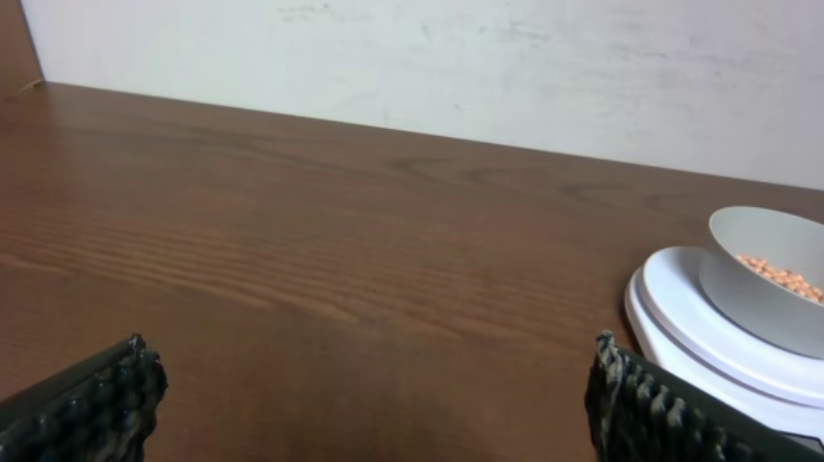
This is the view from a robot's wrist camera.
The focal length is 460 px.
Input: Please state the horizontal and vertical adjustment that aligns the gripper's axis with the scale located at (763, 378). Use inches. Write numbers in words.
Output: nine inches to the right; five inches down
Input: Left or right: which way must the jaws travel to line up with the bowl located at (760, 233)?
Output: right
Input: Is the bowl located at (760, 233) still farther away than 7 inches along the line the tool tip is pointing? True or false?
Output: true
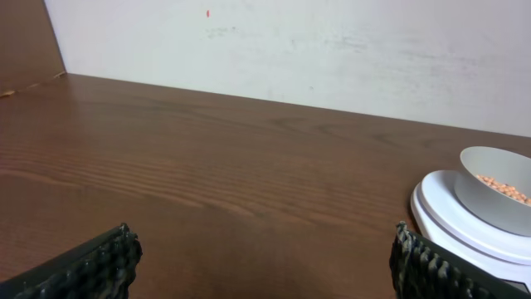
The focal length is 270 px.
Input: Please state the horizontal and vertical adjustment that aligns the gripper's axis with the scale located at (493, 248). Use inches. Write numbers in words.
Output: nine inches to the right; six inches down
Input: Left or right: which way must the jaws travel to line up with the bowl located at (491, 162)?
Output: right
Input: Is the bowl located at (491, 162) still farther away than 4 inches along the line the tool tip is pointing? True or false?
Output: true
